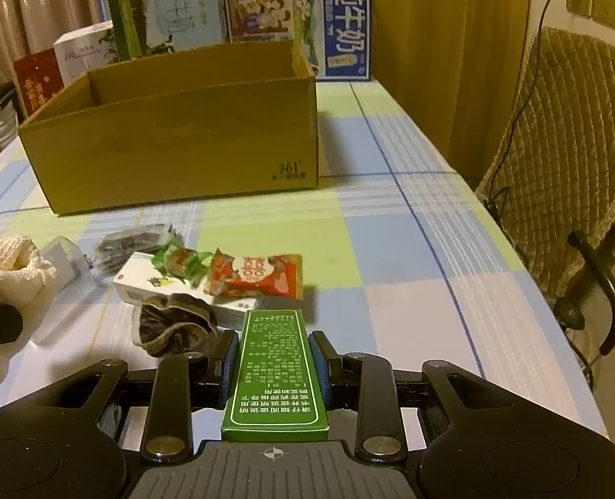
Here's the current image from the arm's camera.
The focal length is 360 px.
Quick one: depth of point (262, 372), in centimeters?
10.1 cm
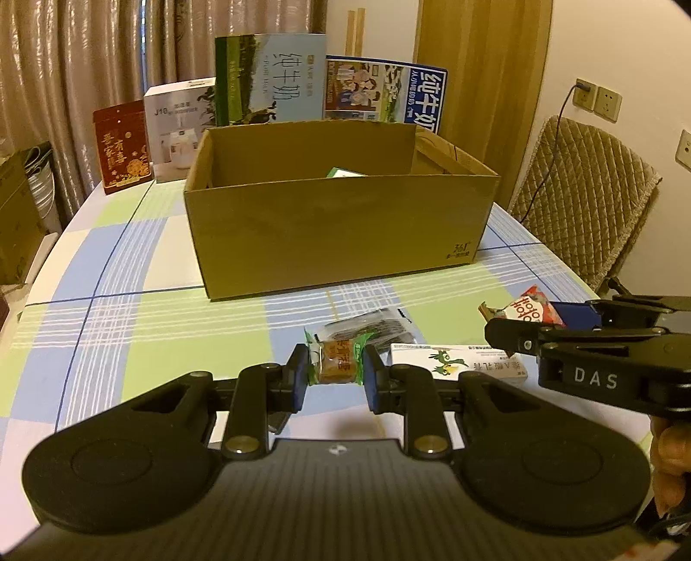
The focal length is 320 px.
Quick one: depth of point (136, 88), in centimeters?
104.3 cm
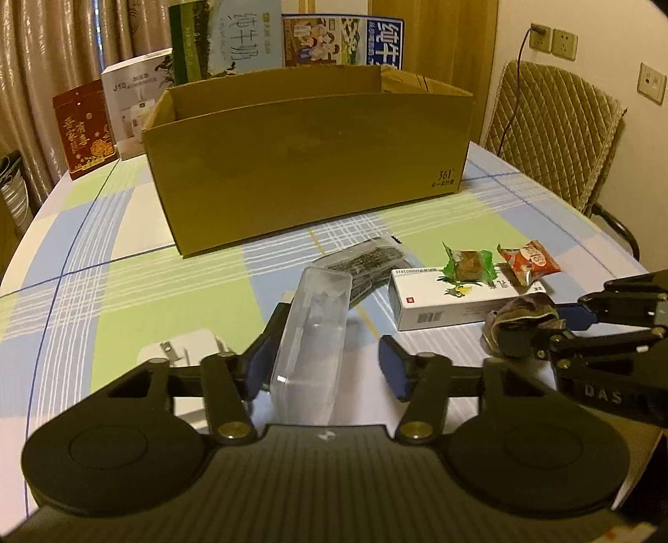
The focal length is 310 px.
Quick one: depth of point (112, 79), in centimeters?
37.3 cm
